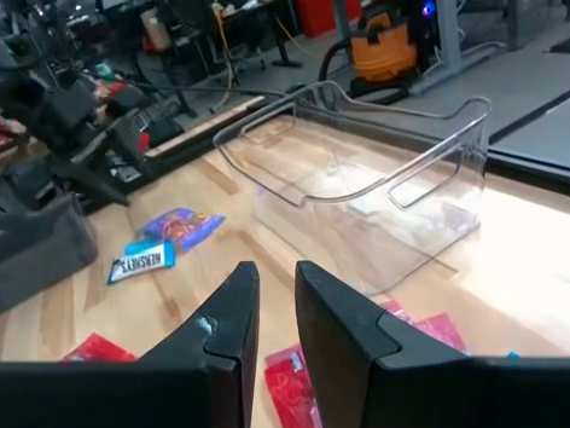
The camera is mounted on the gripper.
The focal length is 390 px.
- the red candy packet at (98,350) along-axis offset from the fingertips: 17.8 centimetres
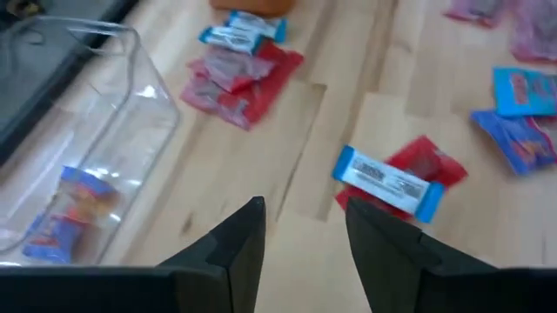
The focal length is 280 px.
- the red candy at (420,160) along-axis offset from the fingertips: 14.8 centimetres
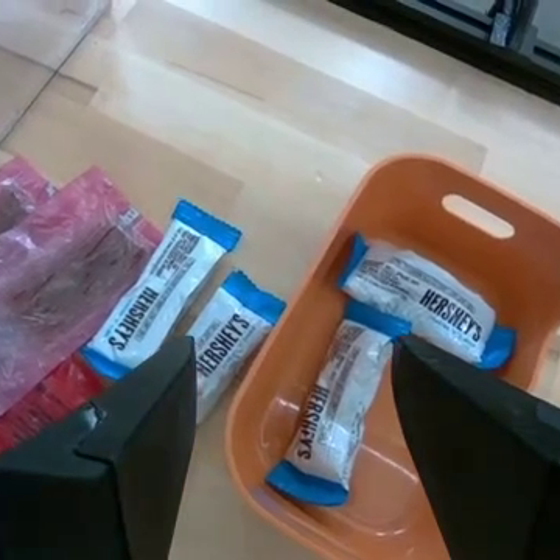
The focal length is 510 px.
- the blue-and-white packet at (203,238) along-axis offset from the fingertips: 13.5 centimetres
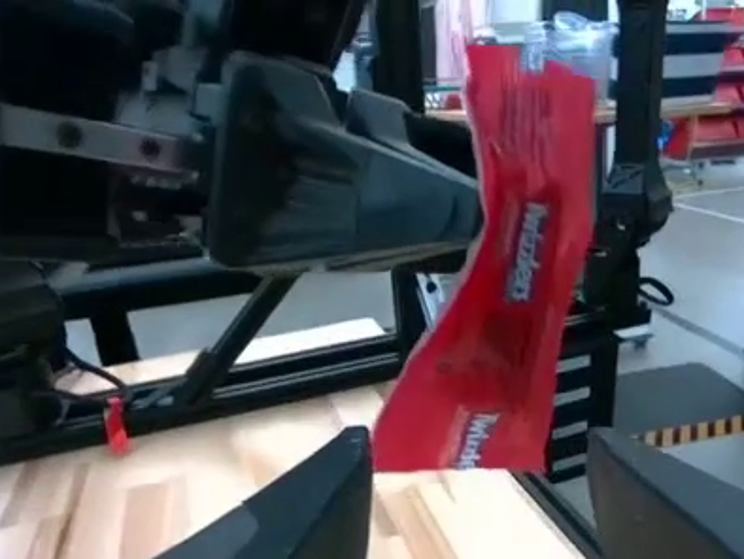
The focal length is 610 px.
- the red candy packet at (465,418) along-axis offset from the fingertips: 5.7 centimetres
